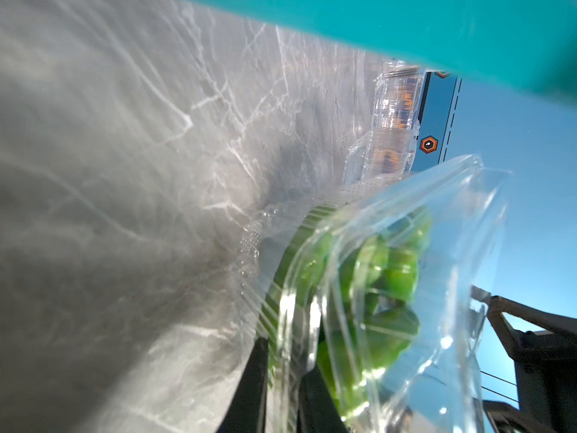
> is the surface at (209, 241) more distant from the lens than the surface at (70, 393)
Answer yes or no.
Yes.
> Tell me the distance between the camera and the surface at (159, 26). Use a full sentence.
From where the picture was taken, the surface at (159, 26) is about 6.1 centimeters away.
> What's the 3D distance the surface at (238, 407) to the surface at (236, 173)? Reply in plain English.
Straight-line distance, the surface at (238, 407) to the surface at (236, 173): 7.5 centimeters.
> The surface at (141, 160) — depth? Use a full sentence.
By my estimate, the surface at (141, 160) is 6.4 centimeters from the camera.
> Is the camera closer to the surface at (236, 173) than to the surface at (238, 407)? Answer yes or no.
No.
> Kindly provide the distance between the surface at (291, 140) and the surface at (70, 393). Use a full sentence.
The vector from the surface at (291, 140) to the surface at (70, 393) has a length of 13.0 centimeters.
